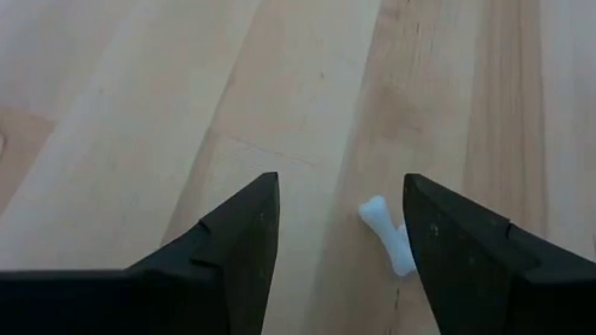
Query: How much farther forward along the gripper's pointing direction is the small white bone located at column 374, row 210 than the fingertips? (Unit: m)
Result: 0.013 metres
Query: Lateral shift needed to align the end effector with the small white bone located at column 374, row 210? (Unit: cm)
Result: right by 1.2 centimetres
